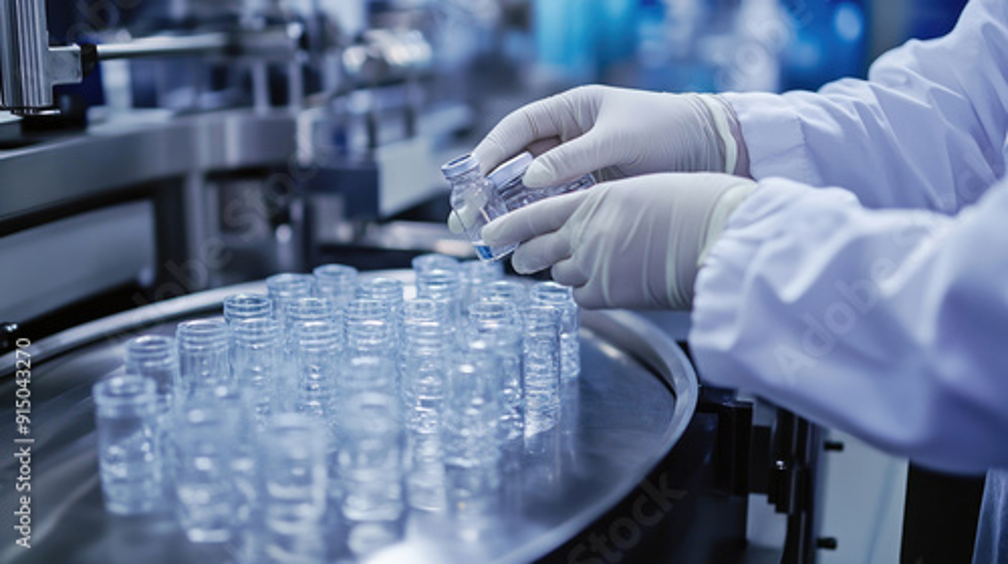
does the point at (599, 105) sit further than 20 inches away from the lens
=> Yes.
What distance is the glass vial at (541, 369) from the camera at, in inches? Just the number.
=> 33.9
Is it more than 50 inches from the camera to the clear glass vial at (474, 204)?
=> No.
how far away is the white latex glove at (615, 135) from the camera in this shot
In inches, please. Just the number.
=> 35.9
